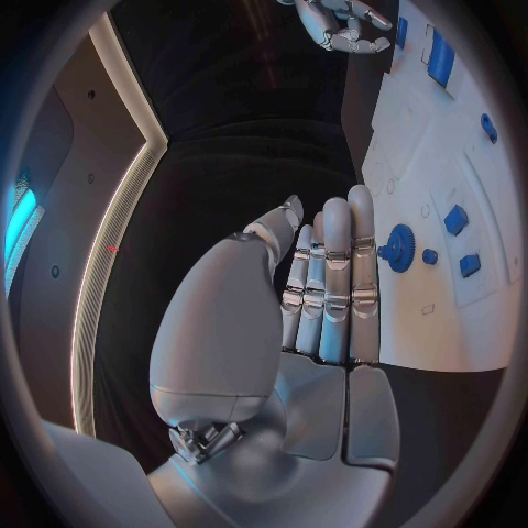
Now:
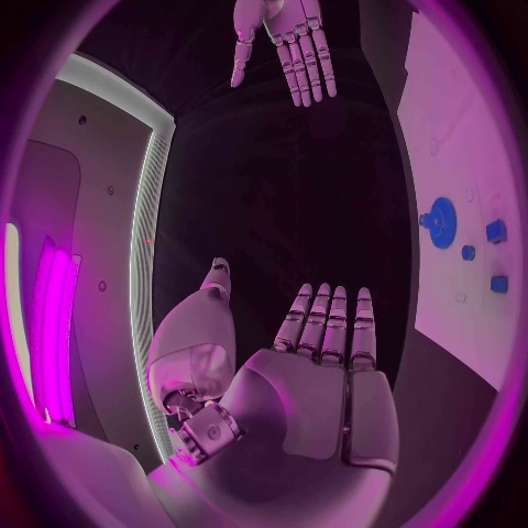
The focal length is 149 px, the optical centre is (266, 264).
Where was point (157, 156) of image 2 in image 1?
[142, 170]
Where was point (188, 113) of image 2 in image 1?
[181, 142]
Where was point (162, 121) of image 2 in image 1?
[156, 139]
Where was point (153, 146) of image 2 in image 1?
[141, 158]
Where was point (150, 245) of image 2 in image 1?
[111, 253]
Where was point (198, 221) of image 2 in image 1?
[164, 245]
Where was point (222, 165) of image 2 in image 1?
[199, 198]
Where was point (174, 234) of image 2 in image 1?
[138, 251]
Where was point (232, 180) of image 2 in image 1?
[205, 214]
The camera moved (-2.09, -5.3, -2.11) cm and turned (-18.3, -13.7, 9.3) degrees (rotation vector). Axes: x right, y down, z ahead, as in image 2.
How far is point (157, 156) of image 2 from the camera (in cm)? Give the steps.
Match in image 1: (142, 170)
Lens distortion: too large to triangulate
Estimated depth ≈ 118.1 cm
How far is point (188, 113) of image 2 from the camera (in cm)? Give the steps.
Match in image 1: (181, 142)
Lens distortion: too large to triangulate
Estimated depth ≈ 108.5 cm
